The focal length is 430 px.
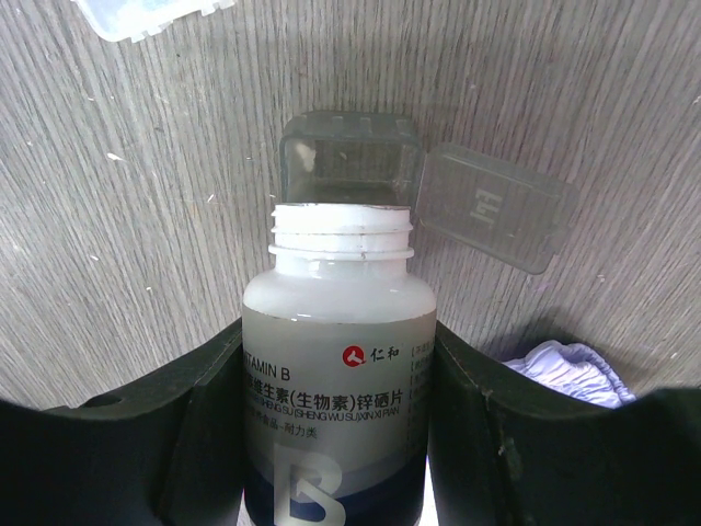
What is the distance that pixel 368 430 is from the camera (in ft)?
0.309

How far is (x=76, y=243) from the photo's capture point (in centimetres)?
16.4

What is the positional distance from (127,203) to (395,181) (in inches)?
3.73

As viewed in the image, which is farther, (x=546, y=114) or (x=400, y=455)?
(x=546, y=114)

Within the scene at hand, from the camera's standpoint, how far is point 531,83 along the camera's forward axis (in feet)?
0.406

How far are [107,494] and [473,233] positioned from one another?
0.335ft

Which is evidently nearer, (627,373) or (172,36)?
(172,36)

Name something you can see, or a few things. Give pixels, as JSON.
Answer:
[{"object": "open clear tub", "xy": [347, 159]}]

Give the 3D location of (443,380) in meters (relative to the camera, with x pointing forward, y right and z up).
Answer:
(0.099, 0.023, -0.026)

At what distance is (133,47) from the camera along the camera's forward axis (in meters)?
0.118

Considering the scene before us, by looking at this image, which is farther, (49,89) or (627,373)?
(627,373)

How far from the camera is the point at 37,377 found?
225mm

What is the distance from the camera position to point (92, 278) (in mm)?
177

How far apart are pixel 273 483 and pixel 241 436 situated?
0.064ft

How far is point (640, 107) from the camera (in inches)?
5.05

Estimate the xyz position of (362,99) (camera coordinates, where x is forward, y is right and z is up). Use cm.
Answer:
(12.7, 0.5, 5.0)

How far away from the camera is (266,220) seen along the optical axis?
0.515 ft
